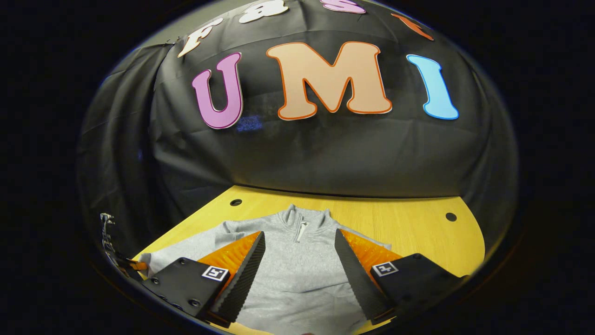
Question: From this vantage point, how far off is the point at column 318, row 245 in cm? Digits only.
Answer: 33.1

Question: Checking: how far is the point at column 243, row 200 from my camera right now in cm? Digits only.
Answer: 59.4

Question: Find the distance between the point at column 392, row 187 and the point at column 319, row 67. Answer in cm. Digits only.
Answer: 51.2

